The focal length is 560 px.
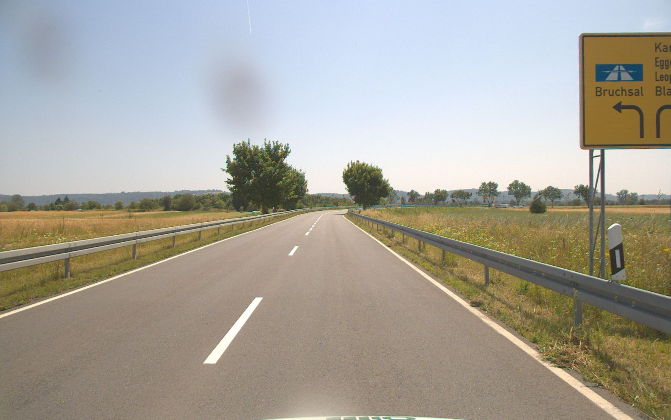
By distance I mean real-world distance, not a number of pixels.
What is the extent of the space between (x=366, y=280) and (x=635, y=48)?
6.29 m

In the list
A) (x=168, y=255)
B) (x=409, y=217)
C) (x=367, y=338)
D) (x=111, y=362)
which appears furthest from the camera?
(x=409, y=217)

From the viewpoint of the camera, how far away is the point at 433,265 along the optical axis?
559 inches

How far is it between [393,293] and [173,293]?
3.82 m

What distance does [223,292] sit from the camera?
9977mm

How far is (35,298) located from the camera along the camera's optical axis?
9297 millimetres

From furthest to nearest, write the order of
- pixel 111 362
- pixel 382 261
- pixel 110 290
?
pixel 382 261
pixel 110 290
pixel 111 362

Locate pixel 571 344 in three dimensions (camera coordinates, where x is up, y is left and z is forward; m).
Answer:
(-1.35, -2.38, 5.82)

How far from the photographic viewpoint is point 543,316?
24.6 ft

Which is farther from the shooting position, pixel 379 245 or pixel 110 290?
pixel 379 245

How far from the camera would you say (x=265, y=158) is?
72.0m

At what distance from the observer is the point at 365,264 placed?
14.9 meters

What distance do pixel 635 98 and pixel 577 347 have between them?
492 centimetres

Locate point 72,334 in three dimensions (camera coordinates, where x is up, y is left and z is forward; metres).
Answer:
(-1.44, 3.18, 6.70)

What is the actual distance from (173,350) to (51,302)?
3957mm

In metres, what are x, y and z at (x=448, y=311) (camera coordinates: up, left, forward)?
(-1.46, -1.57, 8.23)

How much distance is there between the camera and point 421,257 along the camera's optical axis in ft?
53.0

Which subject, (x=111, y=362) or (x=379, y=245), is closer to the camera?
(x=111, y=362)

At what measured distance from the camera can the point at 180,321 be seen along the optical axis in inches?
294

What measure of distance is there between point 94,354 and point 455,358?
3.72 meters

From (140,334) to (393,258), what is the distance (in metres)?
10.5

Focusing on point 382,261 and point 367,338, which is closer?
point 367,338

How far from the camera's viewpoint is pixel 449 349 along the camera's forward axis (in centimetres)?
608
